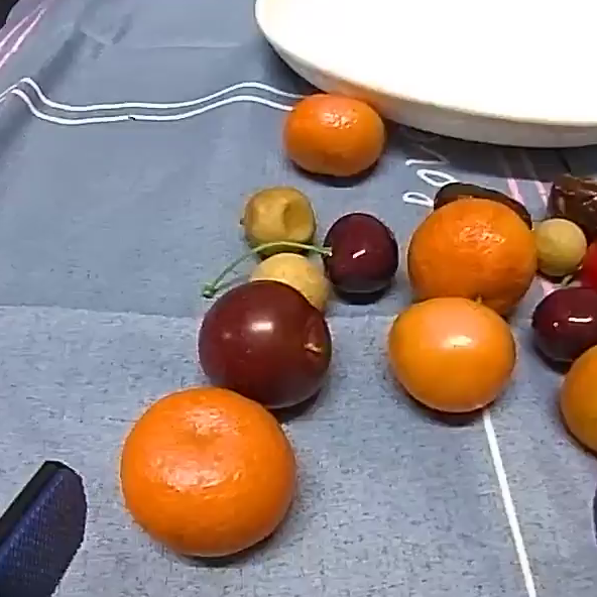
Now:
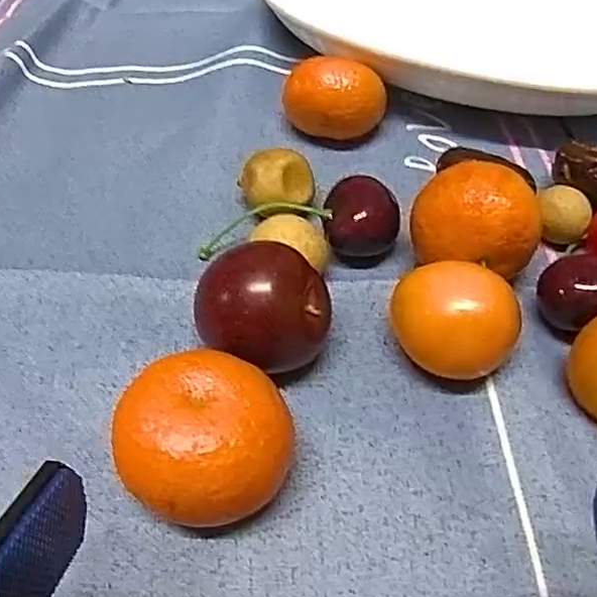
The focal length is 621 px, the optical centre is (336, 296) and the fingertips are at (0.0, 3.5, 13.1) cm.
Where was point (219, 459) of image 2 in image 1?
[223, 492]
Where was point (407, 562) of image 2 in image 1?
[406, 589]
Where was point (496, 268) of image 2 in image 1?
[491, 304]
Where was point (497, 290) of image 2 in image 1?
[492, 326]
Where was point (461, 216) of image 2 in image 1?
[456, 253]
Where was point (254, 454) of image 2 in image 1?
[257, 487]
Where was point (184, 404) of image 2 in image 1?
[189, 440]
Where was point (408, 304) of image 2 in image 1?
[406, 339]
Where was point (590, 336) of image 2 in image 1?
[583, 368]
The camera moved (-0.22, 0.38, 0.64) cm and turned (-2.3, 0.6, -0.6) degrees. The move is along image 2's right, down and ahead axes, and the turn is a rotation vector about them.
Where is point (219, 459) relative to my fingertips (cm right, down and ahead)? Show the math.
Same point in image 1: (223, 492)
Lens distortion: small
With the camera's turn undone = (223, 492) rotated by (2.3, -0.6, 0.6) degrees = (216, 464)
Parallax in y = 464 - 459 = 5 px, too small to triangulate
Estimated depth ~ 13.1 cm
Right of the camera ~ -2.6 cm
Down from the camera ~ 3.6 cm
From the fingertips = (right, down, depth) - fingertips = (-2.6, 3.6, 13.1) - (0.0, 3.5, 13.1) = (-2.6, 0.1, 0.0) cm
Would the fingertips close on that exact spot? maybe
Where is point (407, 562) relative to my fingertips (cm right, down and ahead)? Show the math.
Same point in image 1: (406, 589)
Lens distortion: large, but it has little effect on this depth
With the camera's turn undone = (406, 589) rotated by (2.3, -0.6, 0.6) degrees = (395, 559)
Parallax in x = 395 - 407 = -12 px
Pixels from centre = 395 - 336 = 59 px
Depth = (focal length * move right - pixels from centre * move ahead) / parallax = (621 * (-0.22) - 59 * 0.64) / (-12) = (-136.62 - 37.76) / (-12) = -174.38 / (-12) = 14.5 cm
Right of the camera ~ 1.8 cm
Down from the camera ~ 6.7 cm
From the fingertips = (right, down, depth) - fingertips = (1.8, 6.7, 14.5) - (0.0, 3.5, 13.1) = (1.8, 3.2, 1.4) cm
Would the fingertips close on that exact spot? no
